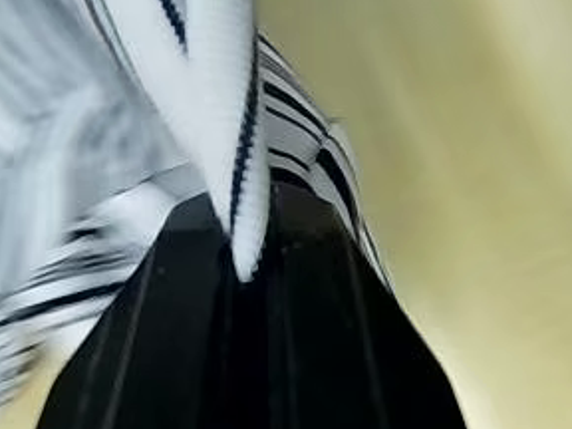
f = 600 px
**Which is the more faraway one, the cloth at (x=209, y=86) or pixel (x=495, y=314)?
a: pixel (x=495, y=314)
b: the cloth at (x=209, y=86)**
a

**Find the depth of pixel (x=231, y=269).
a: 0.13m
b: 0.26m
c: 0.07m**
c

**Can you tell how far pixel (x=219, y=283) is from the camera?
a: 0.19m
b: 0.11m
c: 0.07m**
c

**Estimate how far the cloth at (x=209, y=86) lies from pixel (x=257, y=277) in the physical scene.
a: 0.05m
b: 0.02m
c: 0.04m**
b

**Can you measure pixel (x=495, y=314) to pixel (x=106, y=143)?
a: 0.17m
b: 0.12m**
b

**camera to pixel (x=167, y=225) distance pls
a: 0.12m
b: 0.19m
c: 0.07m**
c

